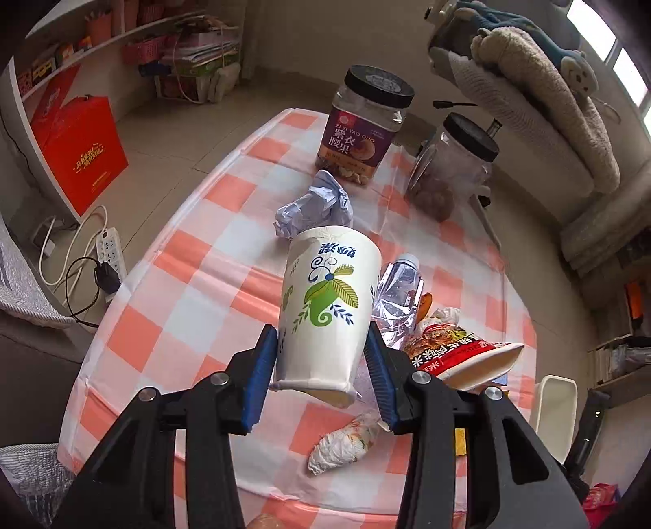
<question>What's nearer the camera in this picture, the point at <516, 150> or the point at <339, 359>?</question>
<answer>The point at <339, 359></answer>
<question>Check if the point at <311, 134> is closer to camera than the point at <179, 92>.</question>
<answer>Yes</answer>
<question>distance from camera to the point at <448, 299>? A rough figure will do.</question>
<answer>312 mm</answer>
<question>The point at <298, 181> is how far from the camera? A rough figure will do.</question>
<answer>348 mm</answer>
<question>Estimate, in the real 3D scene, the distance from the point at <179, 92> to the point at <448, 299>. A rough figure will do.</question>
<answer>1271 mm</answer>
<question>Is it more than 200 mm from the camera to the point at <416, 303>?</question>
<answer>Yes</answer>
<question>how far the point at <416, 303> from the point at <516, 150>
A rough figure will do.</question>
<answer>1234 mm</answer>
